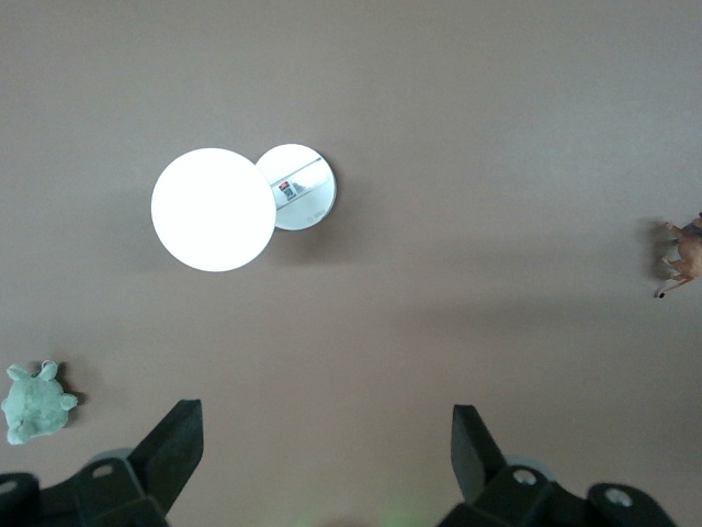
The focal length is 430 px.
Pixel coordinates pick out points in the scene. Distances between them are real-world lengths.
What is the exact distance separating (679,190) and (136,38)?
80.6cm

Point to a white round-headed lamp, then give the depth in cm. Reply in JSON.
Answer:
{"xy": [211, 210], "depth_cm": 40.6}

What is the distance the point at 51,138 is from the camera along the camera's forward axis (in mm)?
617

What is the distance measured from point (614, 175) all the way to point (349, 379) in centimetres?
49.5

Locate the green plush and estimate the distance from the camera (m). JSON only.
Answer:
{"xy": [33, 403], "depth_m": 0.630}

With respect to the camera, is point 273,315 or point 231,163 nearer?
point 231,163

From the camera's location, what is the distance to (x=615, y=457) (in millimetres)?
672

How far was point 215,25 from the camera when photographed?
589 mm

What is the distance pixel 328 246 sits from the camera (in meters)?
0.633

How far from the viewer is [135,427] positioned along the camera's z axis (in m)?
0.684

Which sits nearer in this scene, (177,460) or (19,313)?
(177,460)

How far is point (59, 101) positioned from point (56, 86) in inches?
0.83

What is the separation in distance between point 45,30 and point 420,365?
72.5 centimetres

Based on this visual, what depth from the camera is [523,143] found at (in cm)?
60.4

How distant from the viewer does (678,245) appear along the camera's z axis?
590 mm

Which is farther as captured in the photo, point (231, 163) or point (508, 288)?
point (508, 288)

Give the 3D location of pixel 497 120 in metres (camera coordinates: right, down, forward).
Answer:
(0.203, -0.210, 0.600)

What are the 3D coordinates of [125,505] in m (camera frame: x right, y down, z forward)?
(-0.047, 0.049, 0.087)

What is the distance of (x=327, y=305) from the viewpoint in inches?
25.44
